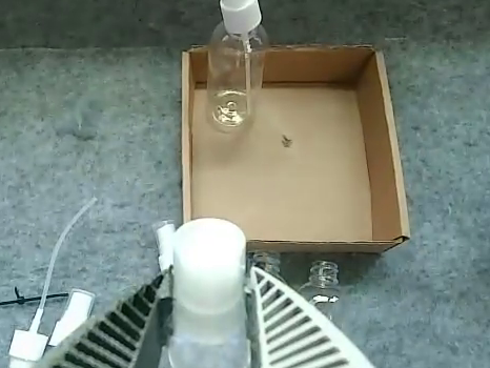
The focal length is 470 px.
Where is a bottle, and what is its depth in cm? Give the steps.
Position in the image: (239, 45)
Opposite edges: (210, 45), (266, 49)
Span in pixels = sqrt((266 - 210)**2 + (49 - 45)**2) = 56 px
True span ~ 3.8 cm
Distance = focal length * true span / span in pixels = 470 * 3.8 / 56 = 31.9 cm
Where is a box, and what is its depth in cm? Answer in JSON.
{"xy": [311, 180], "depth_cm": 37.9}
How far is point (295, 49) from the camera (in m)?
0.37
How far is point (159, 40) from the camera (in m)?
0.42
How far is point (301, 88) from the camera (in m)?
0.41
